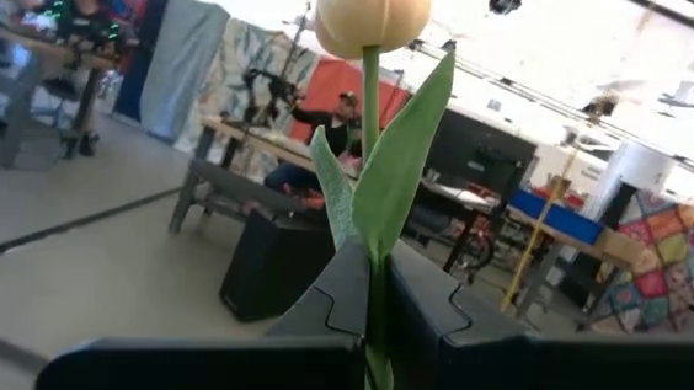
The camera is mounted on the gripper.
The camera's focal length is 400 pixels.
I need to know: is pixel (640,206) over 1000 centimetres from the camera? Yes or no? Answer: No
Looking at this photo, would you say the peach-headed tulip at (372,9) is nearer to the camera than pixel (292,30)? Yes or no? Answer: Yes
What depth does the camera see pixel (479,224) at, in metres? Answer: It's roughly 2.913 metres from the lens.
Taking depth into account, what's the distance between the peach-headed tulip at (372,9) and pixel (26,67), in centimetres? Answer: Around 327.9 centimetres.
